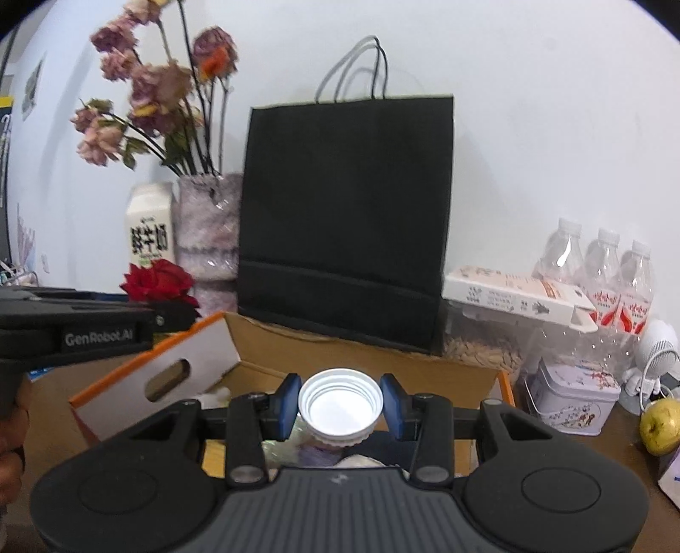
Find the depth of pixel (195, 183).
I'd estimate 0.360 meters.
Pixel (577, 228) is it farther from camera than pixel (359, 88)? Yes or no?
No
Pixel (577, 228) to pixel (195, 183), how far?
About 0.487 meters, straight-line.
Please tell me the depth of pixel (327, 402) as seen from the camera.
It's about 0.127 meters away.
Check whether the distance from the camera to pixel (565, 352) is below 0.2 meters. Yes or no?
No
how far away is pixel (290, 189) from the camera in this shot
I'd say 0.344 meters.
